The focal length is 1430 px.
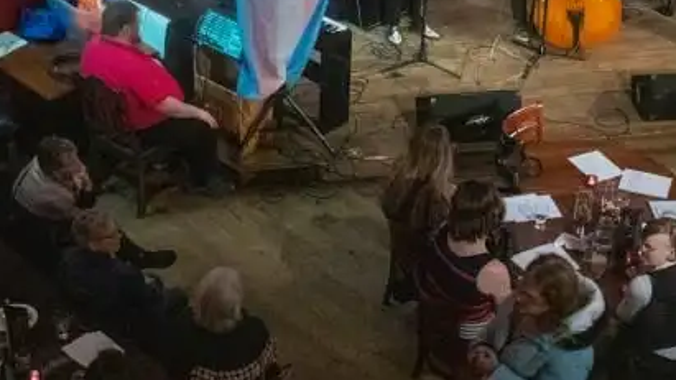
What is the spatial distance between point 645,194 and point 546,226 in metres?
0.60

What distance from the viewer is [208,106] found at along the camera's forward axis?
870cm

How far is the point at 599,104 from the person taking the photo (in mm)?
9338

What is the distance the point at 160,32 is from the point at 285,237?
1533mm

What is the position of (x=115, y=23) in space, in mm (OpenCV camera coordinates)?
(-1239, -927, 7880)

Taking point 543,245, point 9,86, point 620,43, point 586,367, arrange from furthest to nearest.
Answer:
point 620,43, point 9,86, point 543,245, point 586,367

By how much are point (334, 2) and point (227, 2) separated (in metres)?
1.92

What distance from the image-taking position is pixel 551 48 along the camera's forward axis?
10035 mm

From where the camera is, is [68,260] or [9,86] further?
[9,86]

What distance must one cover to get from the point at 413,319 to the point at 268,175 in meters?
1.55

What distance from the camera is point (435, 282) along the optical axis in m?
6.37

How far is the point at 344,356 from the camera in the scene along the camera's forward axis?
7.25 meters

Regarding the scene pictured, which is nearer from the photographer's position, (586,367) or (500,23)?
(586,367)

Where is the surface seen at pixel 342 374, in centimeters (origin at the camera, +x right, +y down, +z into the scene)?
(2, 91, 713)

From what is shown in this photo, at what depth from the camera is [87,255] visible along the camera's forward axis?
6169 mm

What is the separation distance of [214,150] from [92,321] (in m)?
2.36

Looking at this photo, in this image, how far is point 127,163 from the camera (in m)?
8.25

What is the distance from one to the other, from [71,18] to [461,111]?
8.54 feet

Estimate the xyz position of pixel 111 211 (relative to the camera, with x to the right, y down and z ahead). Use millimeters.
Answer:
(-1342, 128, 8383)

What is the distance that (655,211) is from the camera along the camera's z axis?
699 centimetres

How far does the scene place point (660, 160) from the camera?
8911mm

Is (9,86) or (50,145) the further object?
(9,86)

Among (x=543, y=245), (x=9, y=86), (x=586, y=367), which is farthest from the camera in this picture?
(x=9, y=86)
